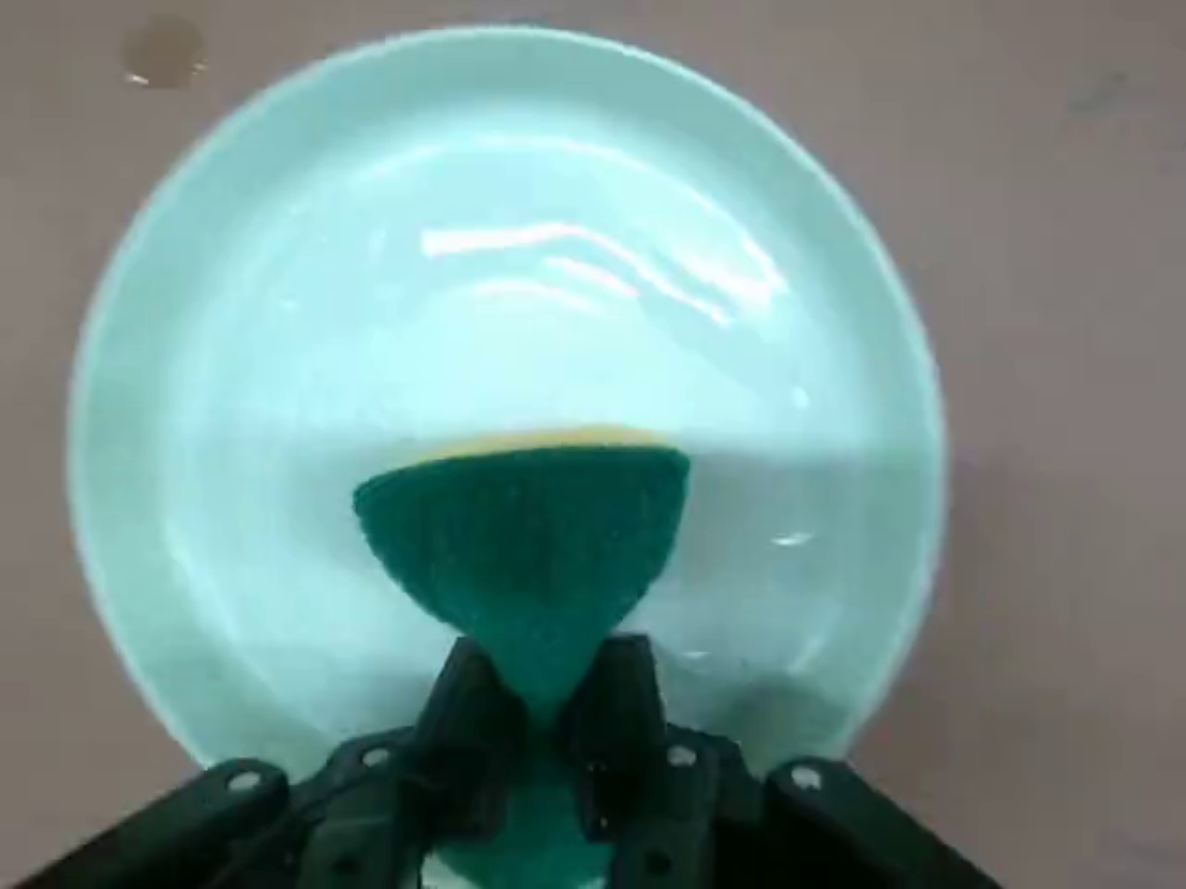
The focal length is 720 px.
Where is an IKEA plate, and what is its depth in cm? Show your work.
Location: (167, 369)
Opposite edges: (68, 403), (937, 396)
Apparent size = √((937 − 68)² + (403 − 396)²) = 869 px
True size ≈ 18.5 cm
Depth = focal length × true size ÷ apparent size = 720 × 18.5 ÷ 869 = 15.3 cm
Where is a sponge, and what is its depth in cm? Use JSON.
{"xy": [525, 530], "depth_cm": 13.0}
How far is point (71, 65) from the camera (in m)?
0.166
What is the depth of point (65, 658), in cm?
17.9
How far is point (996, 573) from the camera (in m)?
0.164
